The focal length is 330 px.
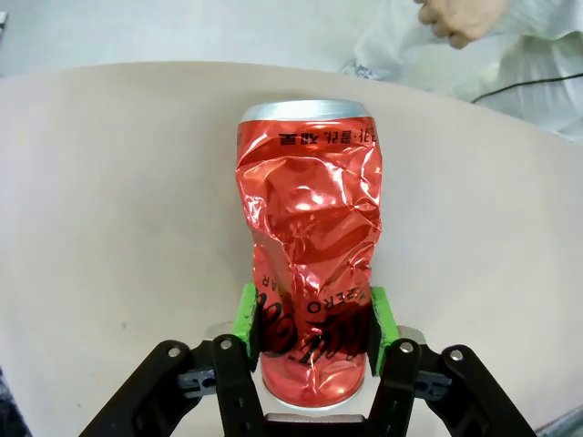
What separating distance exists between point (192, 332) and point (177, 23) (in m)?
0.863

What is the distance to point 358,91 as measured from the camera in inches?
6.38

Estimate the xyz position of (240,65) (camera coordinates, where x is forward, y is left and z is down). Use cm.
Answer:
(15.3, 2.6, -8.0)

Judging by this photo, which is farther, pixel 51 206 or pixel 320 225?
pixel 51 206

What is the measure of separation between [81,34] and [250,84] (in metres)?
0.945

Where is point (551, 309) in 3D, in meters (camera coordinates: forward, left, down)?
(0.215, -0.224, 0.075)

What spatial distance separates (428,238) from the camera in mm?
185

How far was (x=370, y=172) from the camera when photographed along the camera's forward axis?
0.399ft

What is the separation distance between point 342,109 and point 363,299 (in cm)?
7.6

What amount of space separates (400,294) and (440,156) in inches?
3.38

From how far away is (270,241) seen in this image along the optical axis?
12.3 centimetres

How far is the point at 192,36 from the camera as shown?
75.4 centimetres

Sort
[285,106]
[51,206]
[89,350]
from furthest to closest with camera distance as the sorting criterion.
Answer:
[89,350], [51,206], [285,106]

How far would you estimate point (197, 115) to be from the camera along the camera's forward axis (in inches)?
6.14

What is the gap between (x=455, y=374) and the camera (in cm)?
8.8

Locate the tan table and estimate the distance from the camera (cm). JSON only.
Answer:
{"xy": [109, 228], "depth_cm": 16.4}

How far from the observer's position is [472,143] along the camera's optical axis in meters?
0.174

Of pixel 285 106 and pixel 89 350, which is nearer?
pixel 285 106
